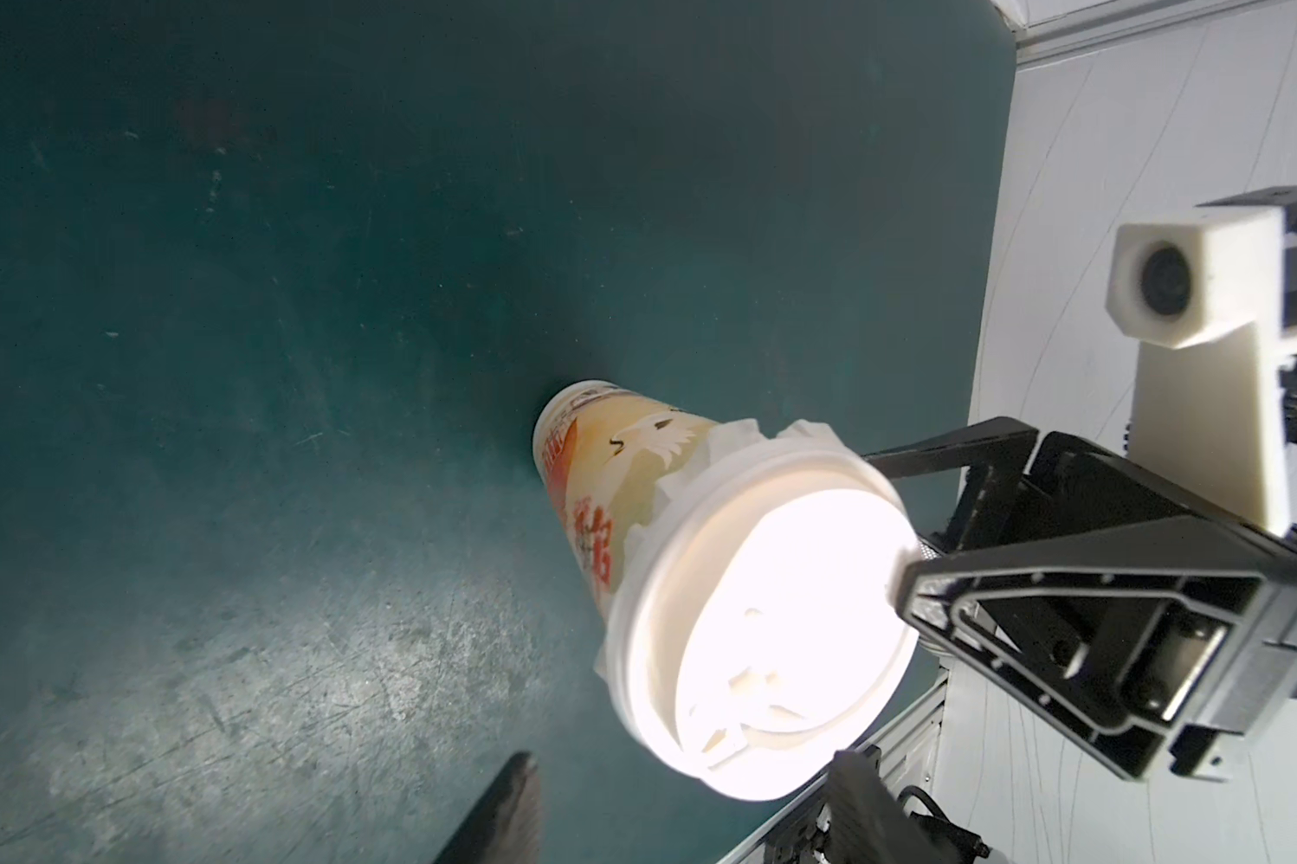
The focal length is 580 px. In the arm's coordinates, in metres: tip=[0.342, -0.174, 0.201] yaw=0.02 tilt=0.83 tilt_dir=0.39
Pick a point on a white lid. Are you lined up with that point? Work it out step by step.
White lid: pixel (758, 641)
Going straight down, the gripper lands at: (333, 534)
Offset right in the picture: about 0.044 m
Offset up in the picture: about 0.002 m
Picture right, in the arm's axes = (cos(yaw), sin(yaw)) = (cos(0.02), sin(0.02)) = (1.000, 0.020)
Picture up, in the arm's axes = (-sin(yaw), cos(yaw)) = (-0.020, 1.000)
Move = offset right * picture right + offset up * picture up = 0.044 * (1.000, 0.020) + 0.002 * (-0.020, 1.000) = (0.044, 0.003) m
New position = tip + move = (0.342, -0.174) + (0.044, 0.003) = (0.386, -0.171) m
Length of the move = sqrt(0.044^2 + 0.003^2) = 0.044 m
Lined up (within 0.02 m)? 0.044 >= 0.02, so no
